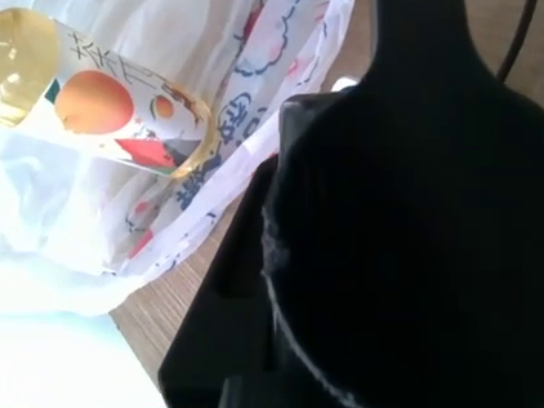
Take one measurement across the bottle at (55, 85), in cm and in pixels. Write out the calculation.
True size ≈ 6.5 cm
Edges: (37, 134), (76, 32)
Size in pixels = √((76 − 37)² + (134 − 32)²) = 109 px
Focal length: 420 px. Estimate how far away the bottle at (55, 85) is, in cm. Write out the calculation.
Depth = focal length × true size ÷ size in pixels = 420 × 6.5 ÷ 109 = 25.0 cm
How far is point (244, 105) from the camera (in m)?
0.318
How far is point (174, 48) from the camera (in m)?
0.344
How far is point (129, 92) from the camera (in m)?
0.268
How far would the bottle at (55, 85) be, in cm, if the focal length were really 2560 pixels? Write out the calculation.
Depth = focal length × true size ÷ size in pixels = 2560 × 6.5 ÷ 109 = 152.7 cm
